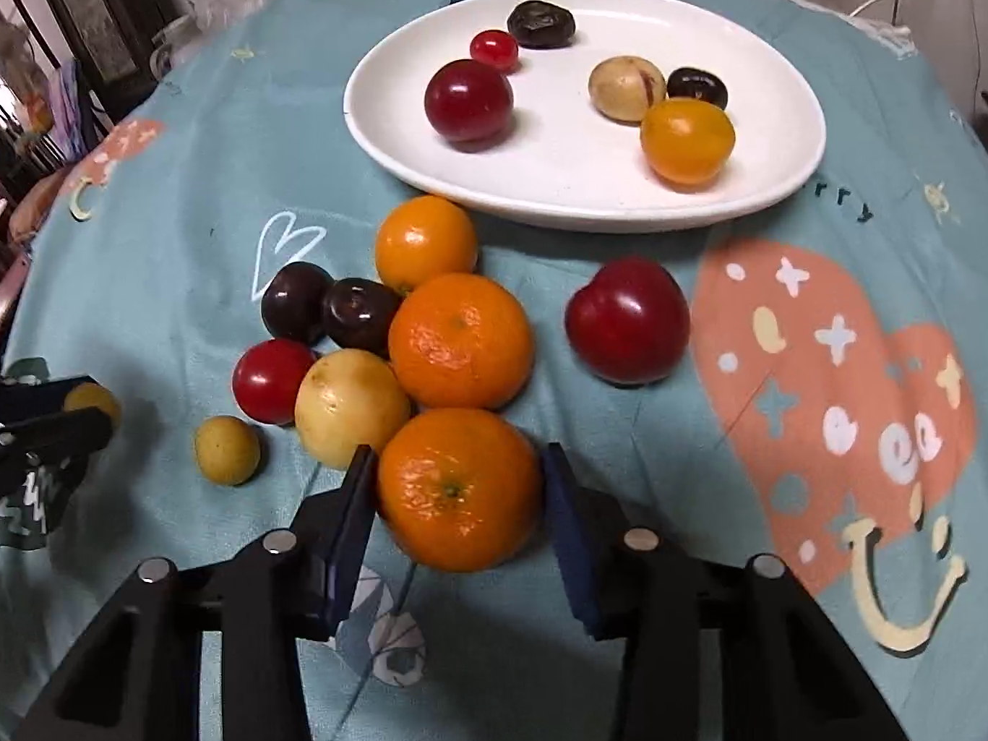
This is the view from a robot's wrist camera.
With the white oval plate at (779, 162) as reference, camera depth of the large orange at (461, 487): closer.
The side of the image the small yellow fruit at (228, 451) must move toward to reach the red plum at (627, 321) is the right.
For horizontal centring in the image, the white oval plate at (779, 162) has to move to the left.
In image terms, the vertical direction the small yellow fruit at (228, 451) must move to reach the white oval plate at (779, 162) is up.
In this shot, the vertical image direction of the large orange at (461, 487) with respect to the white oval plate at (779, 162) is down.
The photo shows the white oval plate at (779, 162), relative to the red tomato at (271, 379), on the right.
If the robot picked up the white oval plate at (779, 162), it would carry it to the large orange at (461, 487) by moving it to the left in the frame.
